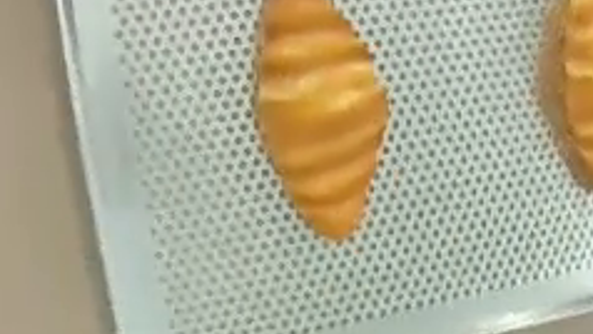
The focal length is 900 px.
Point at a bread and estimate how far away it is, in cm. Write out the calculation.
Pixel: (322, 105)
Edges: (257, 109), (387, 109)
Span in pixels = 387 - 257 = 130 px
True span ≈ 7.0 cm
Distance from the camera = focal length × true span / span in pixels = 900 × 7.0 / 130 = 48.5 cm
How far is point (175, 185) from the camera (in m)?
0.50
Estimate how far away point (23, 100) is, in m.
0.46
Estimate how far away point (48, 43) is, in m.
0.46
